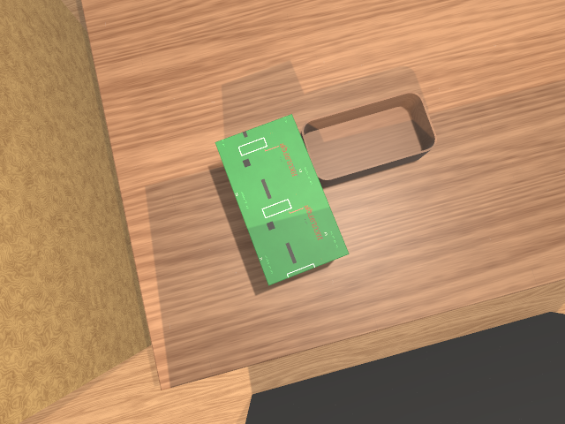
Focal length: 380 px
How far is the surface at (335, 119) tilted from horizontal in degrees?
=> approx. 89°
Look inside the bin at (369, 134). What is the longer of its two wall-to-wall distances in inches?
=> approx. 7.2 in
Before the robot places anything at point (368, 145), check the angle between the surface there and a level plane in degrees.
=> approx. 0°
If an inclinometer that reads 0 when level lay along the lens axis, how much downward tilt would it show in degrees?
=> approx. 82°
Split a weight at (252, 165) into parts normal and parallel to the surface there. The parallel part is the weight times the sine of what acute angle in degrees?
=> approx. 0°
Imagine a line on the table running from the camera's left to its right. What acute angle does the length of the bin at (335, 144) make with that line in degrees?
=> approx. 17°
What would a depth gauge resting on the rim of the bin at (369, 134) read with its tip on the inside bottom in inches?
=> approx. 1.9 in
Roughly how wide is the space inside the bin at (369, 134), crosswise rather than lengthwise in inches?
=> approx. 3.5 in
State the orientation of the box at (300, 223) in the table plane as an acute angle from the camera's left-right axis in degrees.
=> approx. 69°
